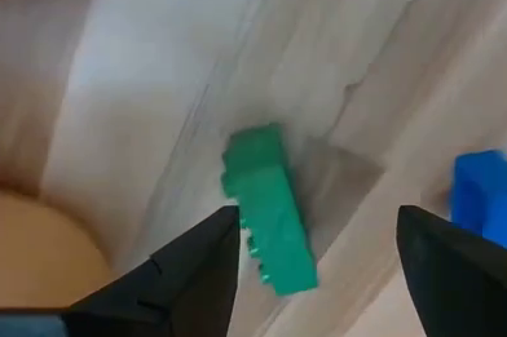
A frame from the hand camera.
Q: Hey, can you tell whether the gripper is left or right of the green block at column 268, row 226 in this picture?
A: Right
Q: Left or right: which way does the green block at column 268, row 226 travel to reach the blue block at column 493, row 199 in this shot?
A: Right
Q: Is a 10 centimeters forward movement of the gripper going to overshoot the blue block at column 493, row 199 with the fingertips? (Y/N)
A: Y
